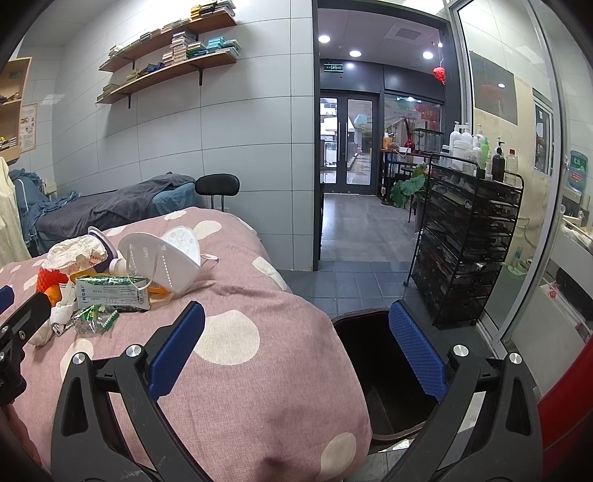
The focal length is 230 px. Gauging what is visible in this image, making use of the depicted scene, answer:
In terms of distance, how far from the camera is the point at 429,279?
1.15 m

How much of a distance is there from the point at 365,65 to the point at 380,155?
6.190 feet

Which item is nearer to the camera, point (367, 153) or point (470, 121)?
point (470, 121)

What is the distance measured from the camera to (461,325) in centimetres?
100.0

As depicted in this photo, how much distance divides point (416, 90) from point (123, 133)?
479.4 centimetres

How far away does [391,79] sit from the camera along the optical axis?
3.34m

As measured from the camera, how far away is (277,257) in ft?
5.32

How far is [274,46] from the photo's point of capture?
3.366 ft

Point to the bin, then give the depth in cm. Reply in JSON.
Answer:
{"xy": [374, 367], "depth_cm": 55.3}

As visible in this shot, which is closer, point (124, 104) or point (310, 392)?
point (310, 392)

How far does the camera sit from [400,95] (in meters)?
3.47

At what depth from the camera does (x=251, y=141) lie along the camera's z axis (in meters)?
1.30

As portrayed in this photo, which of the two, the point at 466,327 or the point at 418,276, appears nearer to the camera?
the point at 466,327

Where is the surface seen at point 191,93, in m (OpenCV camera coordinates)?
(-0.716, -0.984, 1.176)

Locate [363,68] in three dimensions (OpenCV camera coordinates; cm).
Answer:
(126.2, -329.6, 331.6)

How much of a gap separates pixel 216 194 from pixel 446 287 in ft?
4.50

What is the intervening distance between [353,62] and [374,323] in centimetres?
463.6

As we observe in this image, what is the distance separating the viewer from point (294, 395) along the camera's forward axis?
16.7 cm
